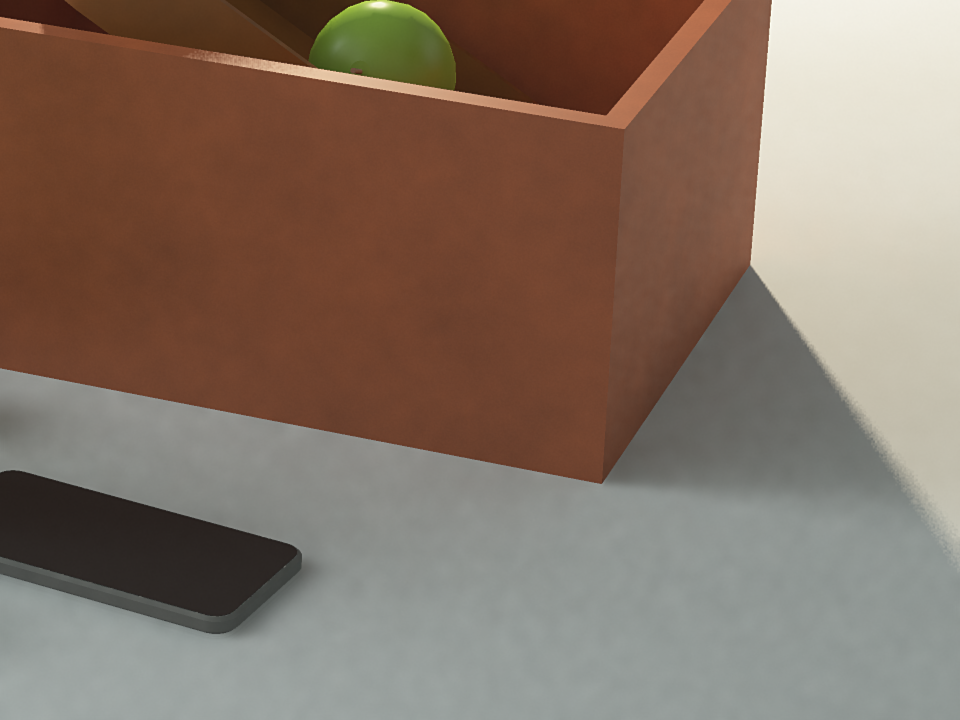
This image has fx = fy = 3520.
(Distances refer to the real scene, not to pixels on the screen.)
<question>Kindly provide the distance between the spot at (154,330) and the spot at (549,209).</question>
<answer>About 0.2 meters.</answer>
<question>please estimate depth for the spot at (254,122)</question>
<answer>About 1.5 meters.</answer>
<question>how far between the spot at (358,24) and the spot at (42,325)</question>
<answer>About 0.2 meters.</answer>
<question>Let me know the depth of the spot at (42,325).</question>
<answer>About 1.6 meters.</answer>
